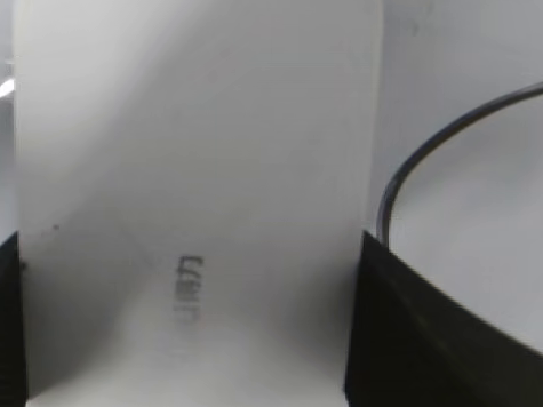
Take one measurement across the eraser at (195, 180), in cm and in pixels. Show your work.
Real size ~ 6.3 cm
Endpoints: (18, 180), (368, 180)
Apparent size = 368 - 18 = 350 px
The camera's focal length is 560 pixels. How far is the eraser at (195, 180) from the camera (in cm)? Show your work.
Distance from the camera = focal length * real size / apparent size = 560 * 6.3 / 350 = 10.1 cm
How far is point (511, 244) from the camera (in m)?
0.15
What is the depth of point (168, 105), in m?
0.10
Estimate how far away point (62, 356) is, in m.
0.11
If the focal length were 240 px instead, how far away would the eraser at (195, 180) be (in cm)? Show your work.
Distance from the camera = focal length * real size / apparent size = 240 * 6.3 / 350 = 4.3 cm
